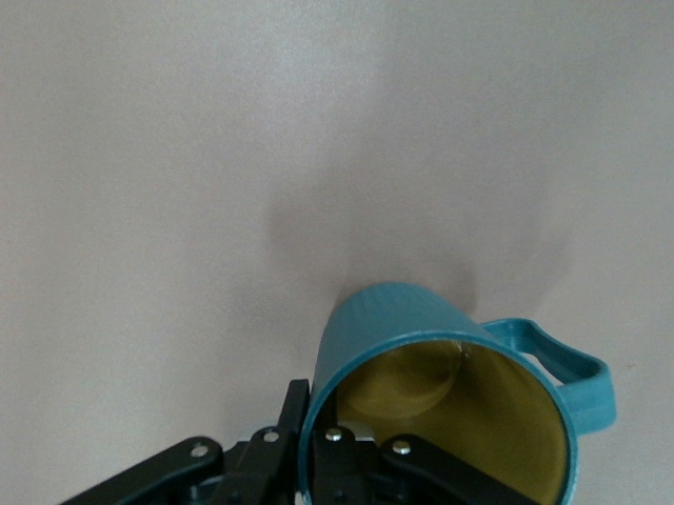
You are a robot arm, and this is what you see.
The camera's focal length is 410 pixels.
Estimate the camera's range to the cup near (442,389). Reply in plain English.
Looking through the camera, the cup near (442,389) is about 8.0 in away.
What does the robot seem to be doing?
Gripping a cup by its rim
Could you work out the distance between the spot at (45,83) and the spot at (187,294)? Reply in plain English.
Between the spot at (45,83) and the spot at (187,294), the distance is 4.6 in.
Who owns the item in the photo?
Can't tell from the photo
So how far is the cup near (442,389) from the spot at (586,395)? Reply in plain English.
The distance of the cup near (442,389) from the spot at (586,395) is about 3.0 in.
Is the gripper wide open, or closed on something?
Closed on something
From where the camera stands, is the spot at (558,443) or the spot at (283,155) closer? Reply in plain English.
From the camera's viewpoint, the closer of the spot at (558,443) and the spot at (283,155) is the spot at (558,443).
